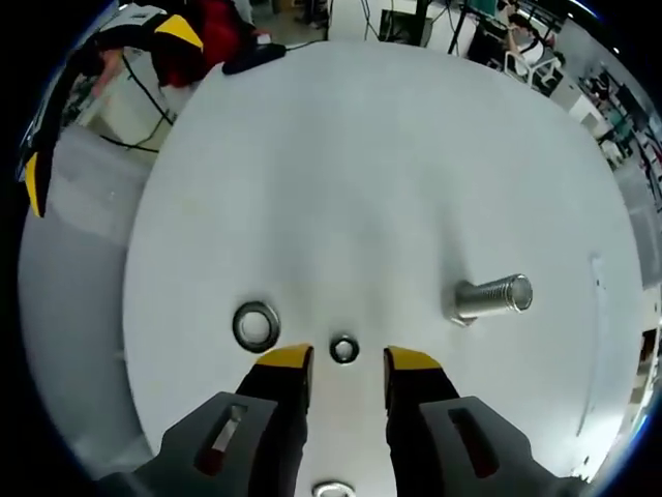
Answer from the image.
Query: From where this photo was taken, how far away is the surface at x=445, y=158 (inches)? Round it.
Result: 7 inches.
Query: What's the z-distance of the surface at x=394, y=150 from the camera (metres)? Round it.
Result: 0.18 metres.
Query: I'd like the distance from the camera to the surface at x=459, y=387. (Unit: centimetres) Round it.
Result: 12 centimetres.
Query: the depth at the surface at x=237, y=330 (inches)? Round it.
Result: 5 inches.
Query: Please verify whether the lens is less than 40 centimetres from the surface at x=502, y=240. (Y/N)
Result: Y.
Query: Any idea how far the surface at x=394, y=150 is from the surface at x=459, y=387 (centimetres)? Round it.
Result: 20 centimetres.
